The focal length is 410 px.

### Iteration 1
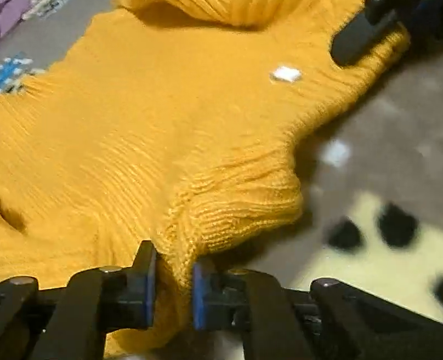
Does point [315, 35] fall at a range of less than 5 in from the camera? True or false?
False

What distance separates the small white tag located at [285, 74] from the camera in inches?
7.4 in


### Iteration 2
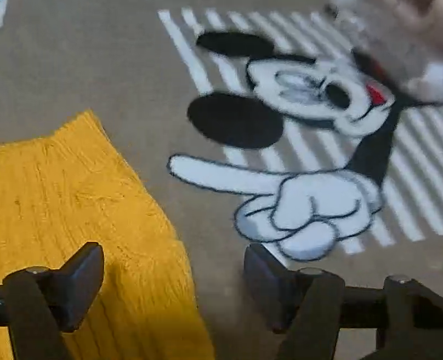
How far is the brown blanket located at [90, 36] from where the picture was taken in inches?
13.5 in

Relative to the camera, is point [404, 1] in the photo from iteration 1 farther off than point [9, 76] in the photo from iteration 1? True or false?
False


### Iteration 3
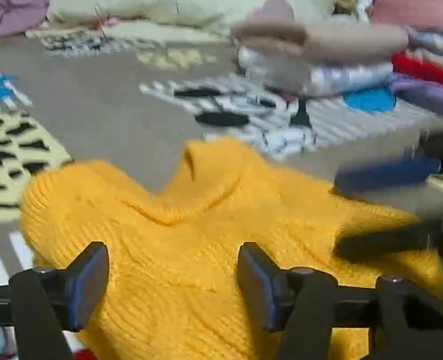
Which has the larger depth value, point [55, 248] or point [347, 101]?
Point [347, 101]

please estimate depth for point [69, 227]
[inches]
6.9 in

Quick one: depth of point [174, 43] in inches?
35.3 in

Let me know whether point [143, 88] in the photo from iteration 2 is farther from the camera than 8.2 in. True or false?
True


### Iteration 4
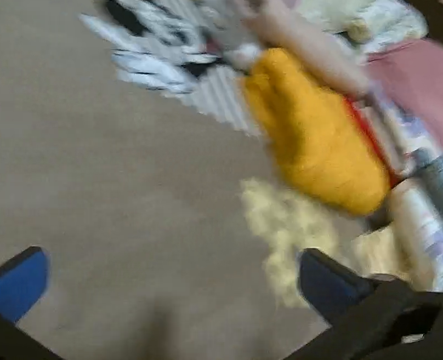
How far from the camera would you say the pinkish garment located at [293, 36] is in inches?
19.6 in

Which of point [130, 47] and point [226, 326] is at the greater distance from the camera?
Point [130, 47]

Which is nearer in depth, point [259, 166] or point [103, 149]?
Point [103, 149]

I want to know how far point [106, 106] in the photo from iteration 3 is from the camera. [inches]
20.7 in

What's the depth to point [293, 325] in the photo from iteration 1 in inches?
3.1 in

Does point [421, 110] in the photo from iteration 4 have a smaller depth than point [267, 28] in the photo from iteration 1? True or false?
False

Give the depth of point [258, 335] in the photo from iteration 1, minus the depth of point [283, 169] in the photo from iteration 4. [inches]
-14.5 in

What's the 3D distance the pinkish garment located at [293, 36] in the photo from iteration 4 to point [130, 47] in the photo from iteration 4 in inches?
8.6 in

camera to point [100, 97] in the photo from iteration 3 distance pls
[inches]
21.9 in

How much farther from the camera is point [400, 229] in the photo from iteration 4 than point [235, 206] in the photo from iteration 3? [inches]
10.5 in

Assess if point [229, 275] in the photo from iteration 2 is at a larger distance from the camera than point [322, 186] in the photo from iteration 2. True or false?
False

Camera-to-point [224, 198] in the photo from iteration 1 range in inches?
5.6 in

